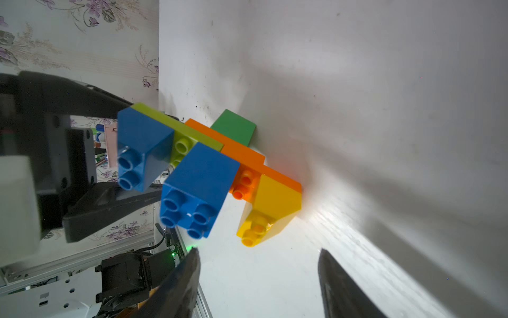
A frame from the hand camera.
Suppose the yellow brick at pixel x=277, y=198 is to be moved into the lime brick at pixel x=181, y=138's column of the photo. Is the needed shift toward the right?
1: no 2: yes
1

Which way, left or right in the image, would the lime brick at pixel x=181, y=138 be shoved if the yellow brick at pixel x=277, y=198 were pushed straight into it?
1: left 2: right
1

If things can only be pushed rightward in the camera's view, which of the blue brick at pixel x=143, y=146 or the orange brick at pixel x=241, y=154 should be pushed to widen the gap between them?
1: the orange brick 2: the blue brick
1

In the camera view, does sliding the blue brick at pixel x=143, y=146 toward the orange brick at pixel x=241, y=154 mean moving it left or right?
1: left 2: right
2

